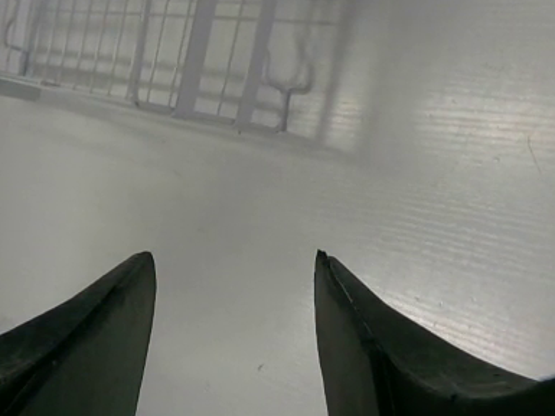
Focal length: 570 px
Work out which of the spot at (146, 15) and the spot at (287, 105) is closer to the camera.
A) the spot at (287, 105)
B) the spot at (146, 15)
A)
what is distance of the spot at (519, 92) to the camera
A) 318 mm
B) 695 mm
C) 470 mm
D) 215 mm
A)
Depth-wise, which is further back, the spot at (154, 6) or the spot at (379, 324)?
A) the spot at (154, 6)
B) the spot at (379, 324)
A)
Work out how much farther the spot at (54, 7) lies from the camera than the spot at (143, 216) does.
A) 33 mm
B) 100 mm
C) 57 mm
B)
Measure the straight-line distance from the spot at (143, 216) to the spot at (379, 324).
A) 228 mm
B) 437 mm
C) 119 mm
B)
